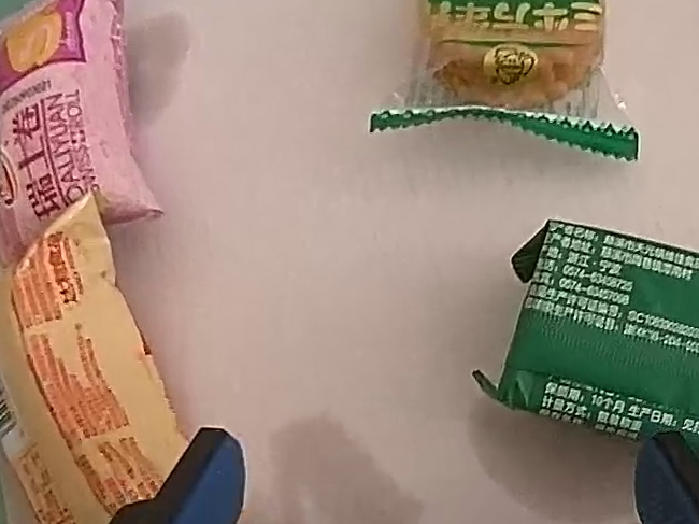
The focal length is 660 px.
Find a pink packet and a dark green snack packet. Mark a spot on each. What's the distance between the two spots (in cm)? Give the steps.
Pink packet: at (59, 72), depth ~ 16.8 cm
Dark green snack packet: at (633, 339), depth ~ 13.0 cm
Gap in the image plane ~ 16.8 cm
Depth gap = 16.8 - 13.0 = 3.8 cm
Straight-line distance = sqrt(gap in the image plane**2 + depth gap**2) = sqrt(16.8**2 + 3.8**2) = 17.2 cm
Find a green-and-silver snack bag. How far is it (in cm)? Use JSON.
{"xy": [514, 4], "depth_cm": 16.2}
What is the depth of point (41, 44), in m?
0.170
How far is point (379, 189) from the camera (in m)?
0.179
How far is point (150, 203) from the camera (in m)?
0.173
